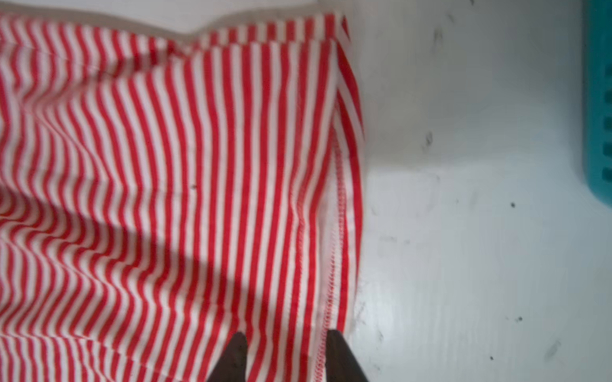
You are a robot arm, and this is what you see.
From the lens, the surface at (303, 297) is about 6 in away.
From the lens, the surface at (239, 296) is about 6 in away.
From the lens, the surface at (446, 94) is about 5 in away.
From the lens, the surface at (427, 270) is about 6 in away.
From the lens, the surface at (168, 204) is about 6 in away.
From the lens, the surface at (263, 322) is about 6 in away.
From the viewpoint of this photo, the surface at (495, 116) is 6 in away.
